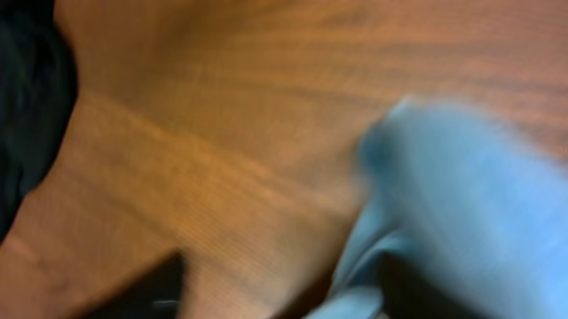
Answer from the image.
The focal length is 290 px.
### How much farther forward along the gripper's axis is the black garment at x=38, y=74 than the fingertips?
The black garment at x=38, y=74 is 0.194 meters ahead.

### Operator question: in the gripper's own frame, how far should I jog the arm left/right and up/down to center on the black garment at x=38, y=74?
You'd move 0.222 meters left and 0.033 meters up.

